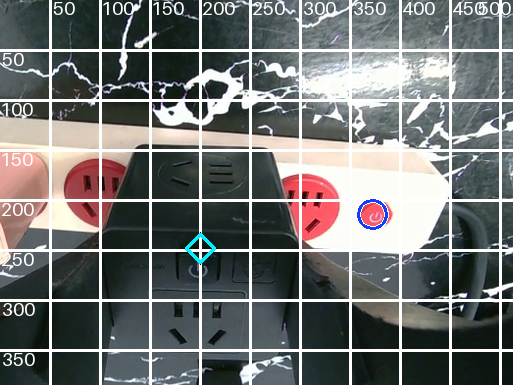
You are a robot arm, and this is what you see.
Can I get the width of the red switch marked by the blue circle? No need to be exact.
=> 15 millimeters
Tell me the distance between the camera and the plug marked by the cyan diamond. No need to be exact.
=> 114 millimeters
